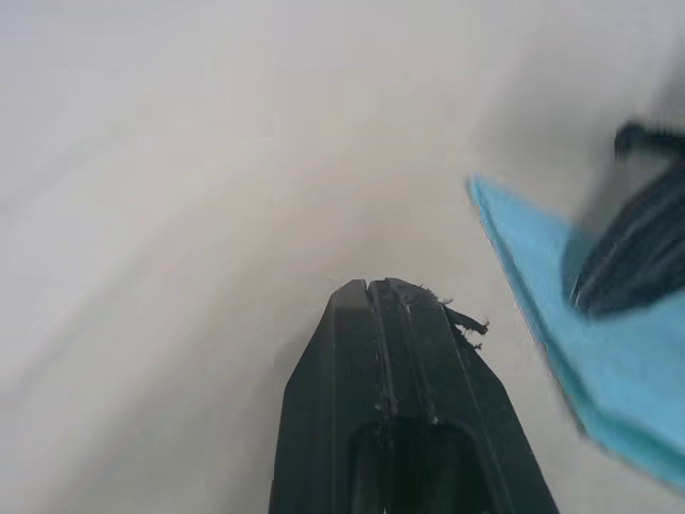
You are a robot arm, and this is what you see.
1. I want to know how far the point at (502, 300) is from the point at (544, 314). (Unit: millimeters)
11 mm.
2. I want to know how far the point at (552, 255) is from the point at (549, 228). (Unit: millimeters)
11 mm.
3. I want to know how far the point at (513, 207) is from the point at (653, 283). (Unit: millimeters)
46 mm.
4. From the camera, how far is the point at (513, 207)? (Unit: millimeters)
136 mm.
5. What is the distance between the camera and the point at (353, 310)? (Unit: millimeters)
71 mm.
